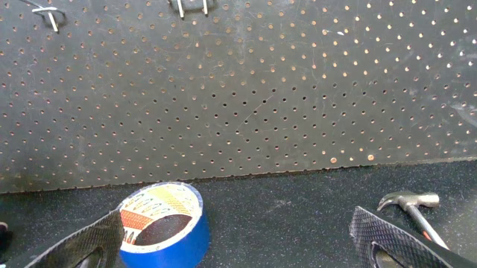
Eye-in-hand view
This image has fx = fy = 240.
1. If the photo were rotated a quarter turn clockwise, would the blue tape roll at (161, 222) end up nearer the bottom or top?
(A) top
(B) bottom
A
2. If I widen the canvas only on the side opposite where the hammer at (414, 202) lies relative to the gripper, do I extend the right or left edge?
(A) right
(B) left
B
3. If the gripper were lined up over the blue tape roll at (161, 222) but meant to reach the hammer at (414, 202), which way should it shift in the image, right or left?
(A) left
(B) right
B
